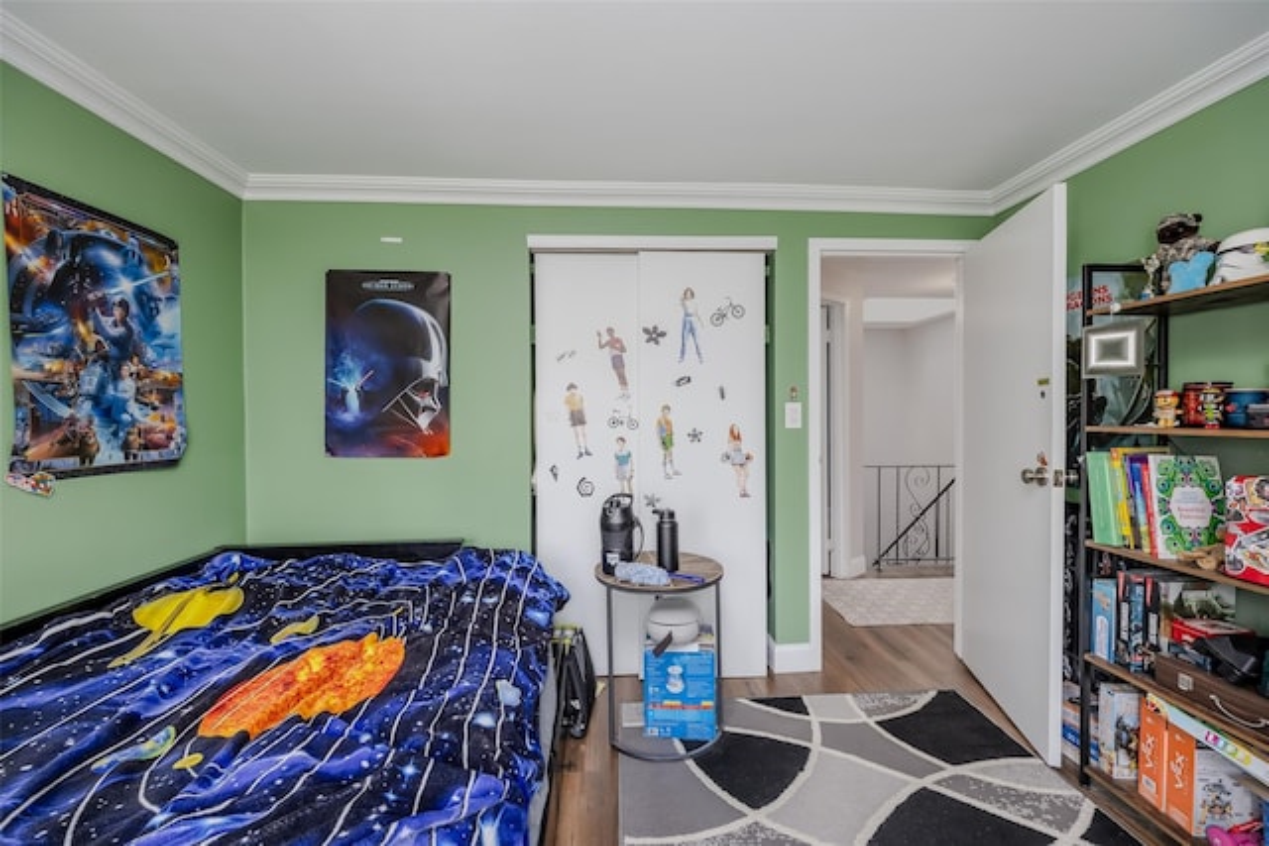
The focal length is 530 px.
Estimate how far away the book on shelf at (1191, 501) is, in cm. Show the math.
Edge pixels: (1175, 454), (1175, 559)
Physical span ≈ 34.0 cm
Span in pixels = 559 − 454 = 105 px
Depth = focal length × physical span ÷ span in pixels = 530 × 34.0 ÷ 105 = 171.6 cm
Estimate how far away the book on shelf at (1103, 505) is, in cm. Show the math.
Edge pixels: (1099, 450), (1109, 546)
Physical span ≈ 33.9 cm
Span in pixels = √((1109 − 1099)² + (546 − 450)²) = 97 px
Depth = focal length × physical span ÷ span in pixels = 530 × 33.9 ÷ 97 = 185.2 cm
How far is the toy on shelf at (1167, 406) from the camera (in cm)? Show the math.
Edge pixels: (1167, 389), (1167, 427)
Physical span ≈ 12.6 cm
Span in pixels = 427 − 389 = 38 px
Depth = focal length × physical span ÷ span in pixels = 530 × 12.6 ÷ 38 = 175.7 cm
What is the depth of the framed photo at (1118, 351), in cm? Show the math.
Edge pixels: (1082, 348), (1145, 348)
Physical span ≈ 20.9 cm
Span in pixels = 1145 − 1082 = 63 px
Depth = focal length × physical span ÷ span in pixels = 530 × 20.9 ÷ 63 = 175.8 cm
